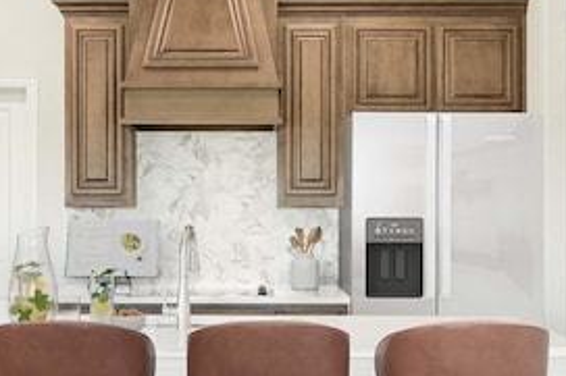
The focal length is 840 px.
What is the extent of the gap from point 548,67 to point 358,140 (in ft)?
3.54

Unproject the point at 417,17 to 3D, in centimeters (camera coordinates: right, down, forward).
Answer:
(74, -95, 472)

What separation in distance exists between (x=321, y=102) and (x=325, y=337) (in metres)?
2.58

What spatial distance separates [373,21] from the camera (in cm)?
471

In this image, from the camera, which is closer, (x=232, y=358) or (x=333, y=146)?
(x=232, y=358)

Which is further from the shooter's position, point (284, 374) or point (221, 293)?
point (221, 293)

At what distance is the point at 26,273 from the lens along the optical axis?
2616mm

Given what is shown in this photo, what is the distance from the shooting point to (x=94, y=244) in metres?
4.76

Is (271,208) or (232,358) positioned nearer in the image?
(232,358)

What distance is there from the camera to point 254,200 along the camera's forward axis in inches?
196

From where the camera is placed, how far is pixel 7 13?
4.95 m

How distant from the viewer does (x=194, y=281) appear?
4.89 meters

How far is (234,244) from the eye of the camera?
4.96m

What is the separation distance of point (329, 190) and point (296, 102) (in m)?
0.52

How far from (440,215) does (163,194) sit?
5.44ft

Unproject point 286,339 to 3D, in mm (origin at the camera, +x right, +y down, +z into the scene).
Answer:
(7, 410, 2237)

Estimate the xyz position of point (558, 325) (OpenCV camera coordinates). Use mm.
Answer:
(1402, 702, 4278)

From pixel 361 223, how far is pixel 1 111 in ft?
7.56

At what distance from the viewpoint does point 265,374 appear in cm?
224

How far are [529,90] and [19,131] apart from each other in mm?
2958

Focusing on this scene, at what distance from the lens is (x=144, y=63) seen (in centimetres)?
440
